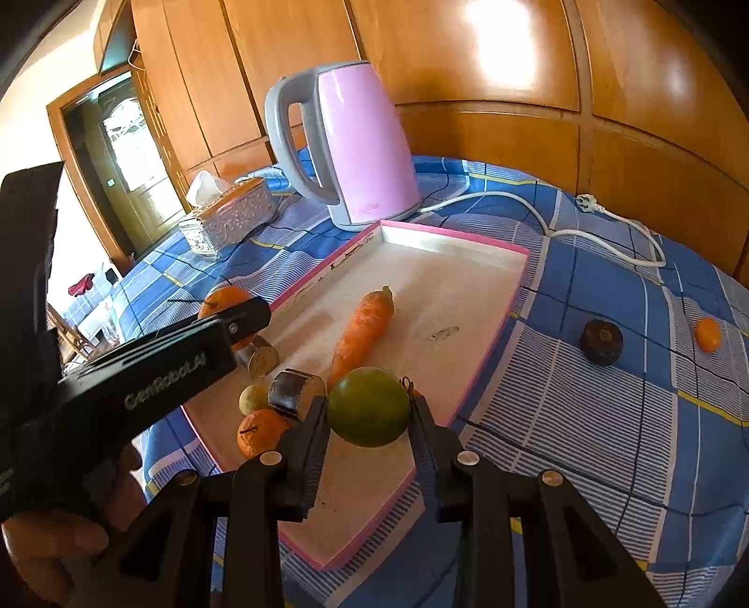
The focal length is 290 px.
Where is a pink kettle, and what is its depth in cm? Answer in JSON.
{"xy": [360, 153], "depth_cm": 30.9}
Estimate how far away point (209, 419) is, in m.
0.21
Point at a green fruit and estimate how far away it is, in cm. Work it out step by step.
Pixel: (368, 404)
Edges: (328, 405), (410, 409)
Size in pixels = √((410 - 328)² + (409 - 405)²) = 82 px
Real size ≈ 3.2 cm
Distance = focal length · real size / size in pixels = 290 · 3.2 / 82 = 11.3 cm
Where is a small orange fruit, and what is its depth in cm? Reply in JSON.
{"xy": [261, 429], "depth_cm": 16.1}
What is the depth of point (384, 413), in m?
0.10
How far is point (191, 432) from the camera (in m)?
0.20
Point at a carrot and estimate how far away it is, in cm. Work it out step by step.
Pixel: (370, 319)
Edges: (344, 330), (372, 346)
Size in pixels = √((372 - 344)² + (346 - 330)²) = 32 px
Real size ≈ 2.5 cm
Distance = focal length · real size / size in pixels = 290 · 2.5 / 32 = 22.7 cm
